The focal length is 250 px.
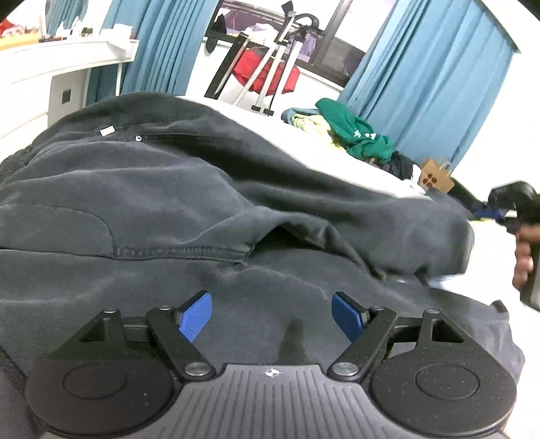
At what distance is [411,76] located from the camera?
1.44 meters

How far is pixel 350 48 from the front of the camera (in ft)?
5.00

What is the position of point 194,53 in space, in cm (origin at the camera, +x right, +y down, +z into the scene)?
(-53.8, -129.0, 137.7)

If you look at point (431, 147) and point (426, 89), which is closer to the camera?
point (426, 89)

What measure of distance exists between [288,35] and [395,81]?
996mm

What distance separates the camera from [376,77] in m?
1.47

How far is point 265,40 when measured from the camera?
5.019 feet

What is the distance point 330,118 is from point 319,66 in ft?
1.74

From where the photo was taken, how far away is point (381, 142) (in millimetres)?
1452

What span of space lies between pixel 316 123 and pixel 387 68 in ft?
2.50

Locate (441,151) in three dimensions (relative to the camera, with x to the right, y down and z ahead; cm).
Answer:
(155.6, -76.1, 180.2)

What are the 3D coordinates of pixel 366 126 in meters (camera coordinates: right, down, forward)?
(0.720, -0.825, 1.677)

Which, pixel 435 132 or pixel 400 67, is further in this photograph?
pixel 435 132

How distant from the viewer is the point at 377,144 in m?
1.45

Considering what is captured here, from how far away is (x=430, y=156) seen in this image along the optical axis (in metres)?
1.84

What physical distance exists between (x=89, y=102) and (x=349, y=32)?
6.977 feet

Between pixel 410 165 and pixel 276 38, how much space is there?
1.22 meters

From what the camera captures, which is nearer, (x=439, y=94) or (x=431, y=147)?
(x=439, y=94)

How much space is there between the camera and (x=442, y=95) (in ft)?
4.87

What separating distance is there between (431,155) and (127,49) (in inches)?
99.75

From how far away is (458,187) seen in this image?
1.67 m
